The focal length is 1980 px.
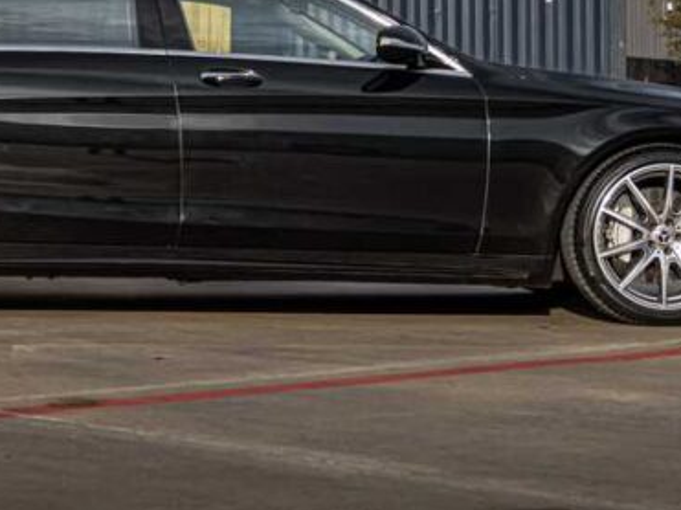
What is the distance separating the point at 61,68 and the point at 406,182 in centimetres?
140

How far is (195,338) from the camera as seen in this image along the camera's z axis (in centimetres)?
706

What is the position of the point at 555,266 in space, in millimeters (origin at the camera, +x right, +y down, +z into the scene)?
(835, 44, 7838)

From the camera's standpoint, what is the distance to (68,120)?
7.52 m

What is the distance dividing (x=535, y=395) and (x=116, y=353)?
1.49 m

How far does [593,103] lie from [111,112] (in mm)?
1887

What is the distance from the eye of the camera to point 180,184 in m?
7.55

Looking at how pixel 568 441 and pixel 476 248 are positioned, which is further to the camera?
pixel 476 248

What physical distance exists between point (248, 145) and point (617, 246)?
1.49m

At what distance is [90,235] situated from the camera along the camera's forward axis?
754cm

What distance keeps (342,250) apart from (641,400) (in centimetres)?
206

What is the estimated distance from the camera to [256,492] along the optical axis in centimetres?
426

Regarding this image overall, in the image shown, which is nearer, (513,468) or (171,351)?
(513,468)

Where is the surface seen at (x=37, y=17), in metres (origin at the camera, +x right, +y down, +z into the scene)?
(-1.19, -0.94, 7.73)

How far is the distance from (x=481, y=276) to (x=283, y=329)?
0.82m

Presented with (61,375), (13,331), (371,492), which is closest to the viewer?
(371,492)

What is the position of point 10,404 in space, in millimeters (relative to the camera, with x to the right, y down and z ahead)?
(-899, 408, 5383)

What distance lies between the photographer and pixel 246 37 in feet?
25.5

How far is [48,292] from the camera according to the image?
8804 mm

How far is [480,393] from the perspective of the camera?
5.83 meters

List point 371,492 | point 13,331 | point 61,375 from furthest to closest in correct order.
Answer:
point 13,331, point 61,375, point 371,492

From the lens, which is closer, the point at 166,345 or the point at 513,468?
the point at 513,468

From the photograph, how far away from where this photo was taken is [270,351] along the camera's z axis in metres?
6.75
